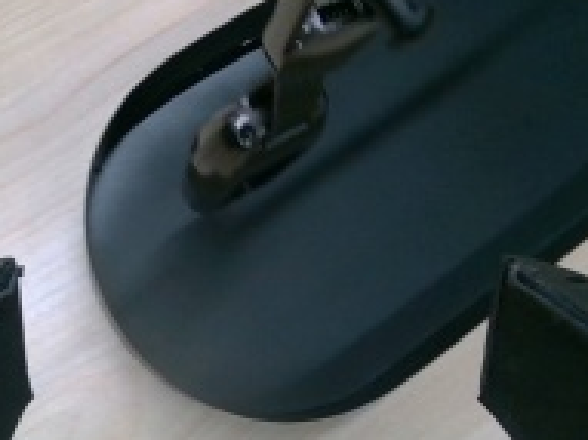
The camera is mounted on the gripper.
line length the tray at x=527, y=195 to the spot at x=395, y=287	0.079 m
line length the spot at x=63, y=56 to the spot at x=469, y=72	0.184 m
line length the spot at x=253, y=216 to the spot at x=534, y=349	0.194 m
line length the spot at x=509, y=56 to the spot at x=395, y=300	0.132 m
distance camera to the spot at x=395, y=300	0.291 m
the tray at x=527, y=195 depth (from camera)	0.322 m
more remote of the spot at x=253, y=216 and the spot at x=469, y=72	the spot at x=469, y=72
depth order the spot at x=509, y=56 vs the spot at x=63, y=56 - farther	the spot at x=509, y=56
